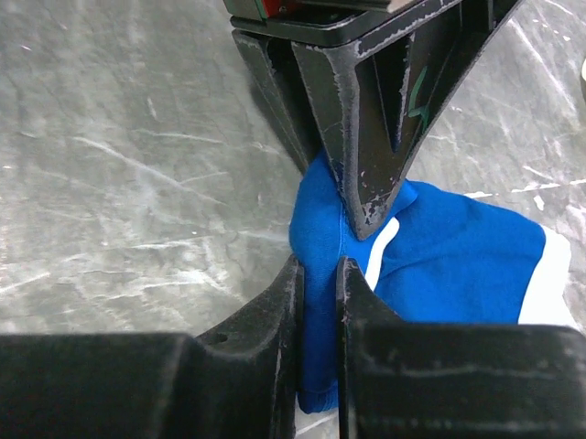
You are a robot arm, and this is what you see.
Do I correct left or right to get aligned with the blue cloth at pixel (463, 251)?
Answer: Right
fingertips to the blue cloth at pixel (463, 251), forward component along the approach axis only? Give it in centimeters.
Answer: 2.2cm
